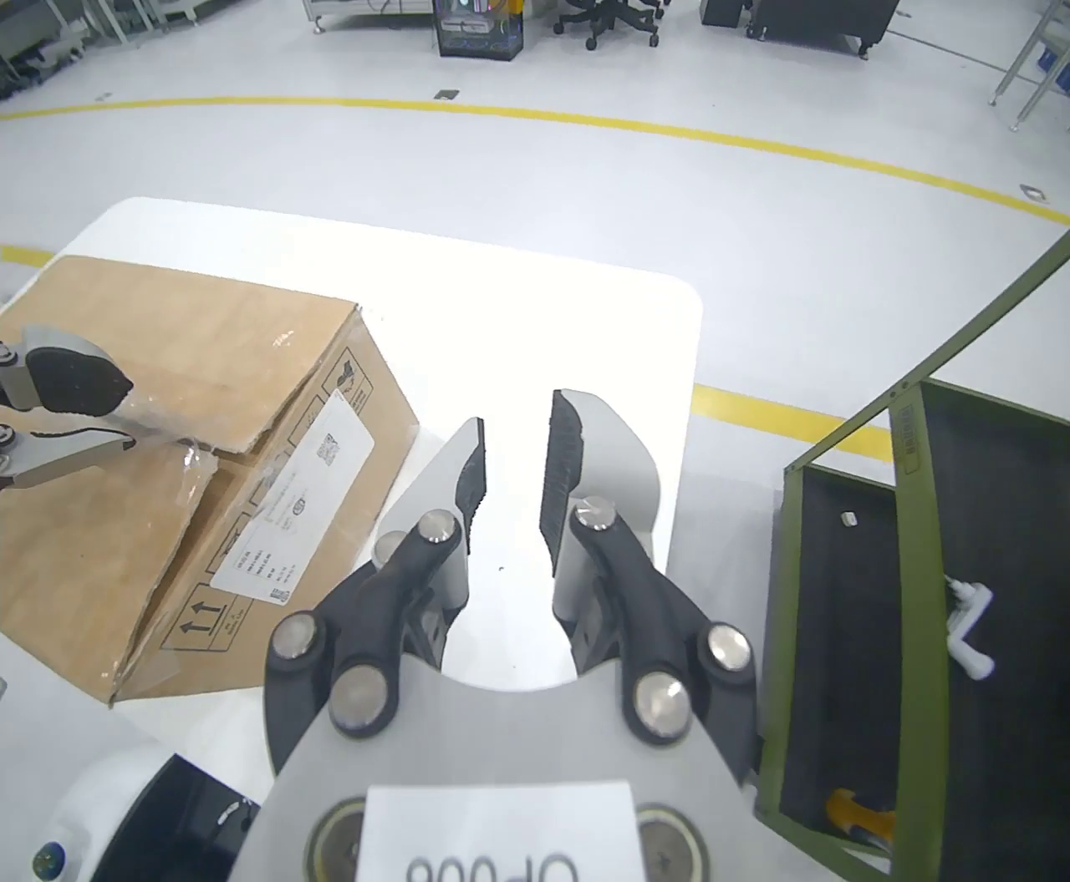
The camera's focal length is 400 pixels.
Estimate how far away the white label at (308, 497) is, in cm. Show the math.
Real size ≈ 12.8 cm
Opposite edges: (245, 596), (360, 419)
Size in pixels = √((360 - 245)² + (596 - 419)²) = 211 px
Distance from the camera = focal length · real size / size in pixels = 400 · 12.8 / 211 = 24.3 cm
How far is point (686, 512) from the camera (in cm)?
94.4
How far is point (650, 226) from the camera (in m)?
1.46
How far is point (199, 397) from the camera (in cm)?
23.3
